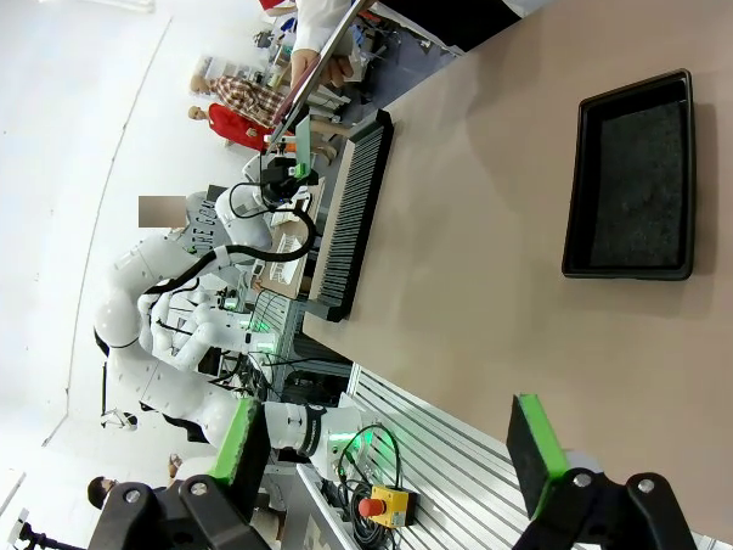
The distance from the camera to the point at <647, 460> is 276 mm.
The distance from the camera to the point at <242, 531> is 101 mm.
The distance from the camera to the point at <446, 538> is 671 mm.
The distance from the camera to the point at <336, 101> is 4718 mm.
